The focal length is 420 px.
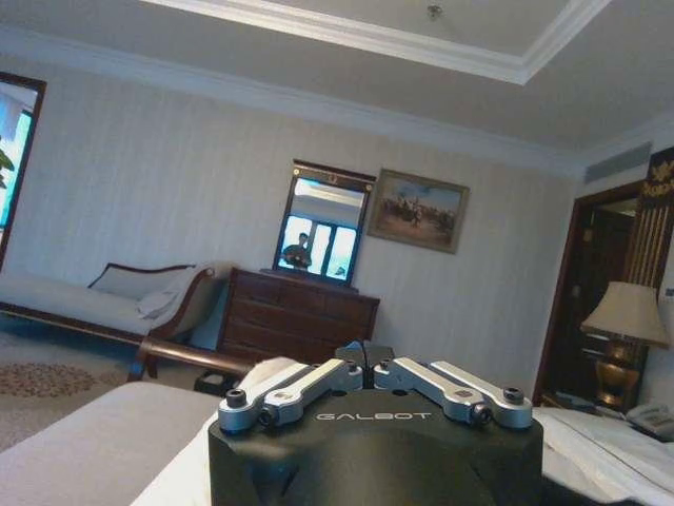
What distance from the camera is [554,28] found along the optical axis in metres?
2.277

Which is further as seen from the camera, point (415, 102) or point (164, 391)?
point (415, 102)

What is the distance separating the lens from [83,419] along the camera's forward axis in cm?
122.0

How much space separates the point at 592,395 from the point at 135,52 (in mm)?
4719

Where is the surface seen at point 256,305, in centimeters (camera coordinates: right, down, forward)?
(-62.5, 35.4, 315.5)

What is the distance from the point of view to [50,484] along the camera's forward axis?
2.983 feet

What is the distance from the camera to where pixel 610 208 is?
3.431m

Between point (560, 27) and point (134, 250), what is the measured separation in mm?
3516

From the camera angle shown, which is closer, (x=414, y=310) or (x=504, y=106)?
(x=504, y=106)

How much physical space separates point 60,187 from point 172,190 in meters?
0.987

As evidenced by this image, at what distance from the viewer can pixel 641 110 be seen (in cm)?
274.1

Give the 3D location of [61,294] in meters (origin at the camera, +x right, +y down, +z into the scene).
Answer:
(-1.994, 0.260, 2.965)

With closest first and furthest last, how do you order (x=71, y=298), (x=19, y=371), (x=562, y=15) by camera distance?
1. (x=562, y=15)
2. (x=19, y=371)
3. (x=71, y=298)

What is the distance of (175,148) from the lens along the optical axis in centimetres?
366.4

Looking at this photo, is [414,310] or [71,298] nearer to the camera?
[71,298]

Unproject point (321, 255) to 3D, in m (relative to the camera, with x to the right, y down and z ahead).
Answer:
(-0.150, -0.025, 3.648)

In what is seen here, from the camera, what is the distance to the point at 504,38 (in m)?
2.477

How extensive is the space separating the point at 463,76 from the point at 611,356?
2.002 metres

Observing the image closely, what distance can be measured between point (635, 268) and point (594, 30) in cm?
152.2

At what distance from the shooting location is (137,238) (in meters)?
3.643

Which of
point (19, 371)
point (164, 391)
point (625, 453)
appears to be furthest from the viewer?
point (19, 371)

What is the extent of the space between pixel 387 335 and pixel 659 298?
6.435 ft

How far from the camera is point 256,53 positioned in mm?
3130
